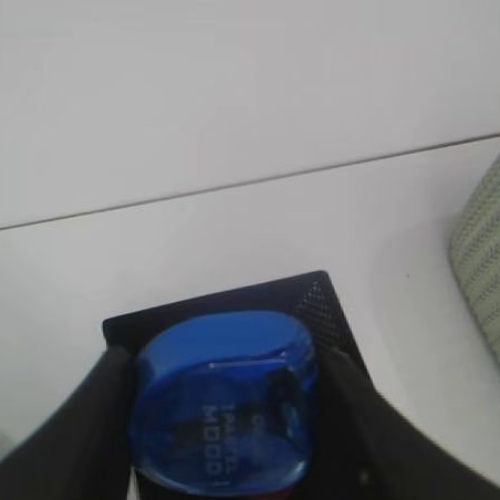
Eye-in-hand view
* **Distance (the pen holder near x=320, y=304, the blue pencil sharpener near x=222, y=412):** 6.8 centimetres.
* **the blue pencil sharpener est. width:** 3.4 centimetres.
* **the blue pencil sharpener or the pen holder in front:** The blue pencil sharpener.
